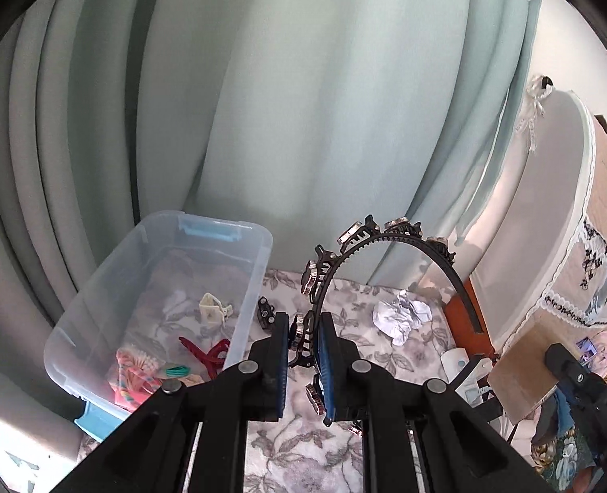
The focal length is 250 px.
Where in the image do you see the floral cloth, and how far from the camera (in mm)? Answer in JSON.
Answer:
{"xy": [301, 454], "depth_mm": 237}

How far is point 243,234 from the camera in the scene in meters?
0.33

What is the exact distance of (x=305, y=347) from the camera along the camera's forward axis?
0.358 feet

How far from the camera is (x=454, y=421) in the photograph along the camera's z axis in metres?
0.05

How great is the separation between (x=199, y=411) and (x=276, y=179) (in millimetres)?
319

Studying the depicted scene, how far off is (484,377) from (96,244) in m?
0.72

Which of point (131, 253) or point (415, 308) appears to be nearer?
point (131, 253)

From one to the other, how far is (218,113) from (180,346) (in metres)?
0.33

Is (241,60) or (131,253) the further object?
(131,253)

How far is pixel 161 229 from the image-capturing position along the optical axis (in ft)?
1.06

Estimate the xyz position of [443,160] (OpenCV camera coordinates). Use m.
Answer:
(0.206, -0.128, 0.307)

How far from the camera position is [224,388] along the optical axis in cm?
6.5

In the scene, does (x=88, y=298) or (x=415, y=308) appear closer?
(x=88, y=298)

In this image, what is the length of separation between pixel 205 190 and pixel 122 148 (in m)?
0.16

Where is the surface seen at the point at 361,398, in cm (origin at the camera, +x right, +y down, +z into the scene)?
(1.9, 4.8, 6.7)

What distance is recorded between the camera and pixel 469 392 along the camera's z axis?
0.30m

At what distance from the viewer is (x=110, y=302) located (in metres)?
0.25

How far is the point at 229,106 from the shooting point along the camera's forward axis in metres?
0.27
